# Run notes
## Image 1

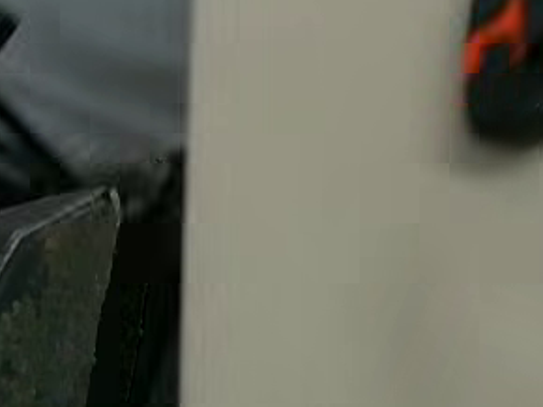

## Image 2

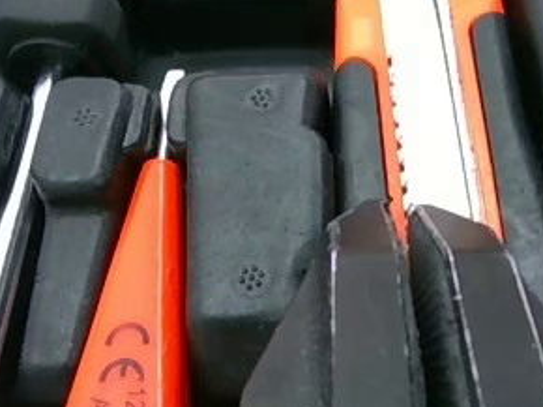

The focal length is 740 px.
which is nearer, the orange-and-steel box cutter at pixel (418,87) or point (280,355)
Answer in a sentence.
Point (280,355) is closest.
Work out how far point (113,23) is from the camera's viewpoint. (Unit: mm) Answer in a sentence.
That's 131 mm.
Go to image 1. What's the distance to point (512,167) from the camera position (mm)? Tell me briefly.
Around 198 mm.
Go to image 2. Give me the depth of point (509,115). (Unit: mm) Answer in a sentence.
The depth is 111 mm.
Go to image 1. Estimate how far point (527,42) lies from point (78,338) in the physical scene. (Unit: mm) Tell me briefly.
Around 168 mm.
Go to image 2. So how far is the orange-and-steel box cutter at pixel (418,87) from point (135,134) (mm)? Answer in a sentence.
I'd say 45 mm.
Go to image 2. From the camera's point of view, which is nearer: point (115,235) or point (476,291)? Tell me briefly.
Point (476,291).
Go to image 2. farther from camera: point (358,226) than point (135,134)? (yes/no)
no
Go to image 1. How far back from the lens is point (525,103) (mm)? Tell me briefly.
Looks like 198 mm.
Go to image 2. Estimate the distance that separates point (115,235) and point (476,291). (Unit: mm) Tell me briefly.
Roughly 60 mm in a straight line.
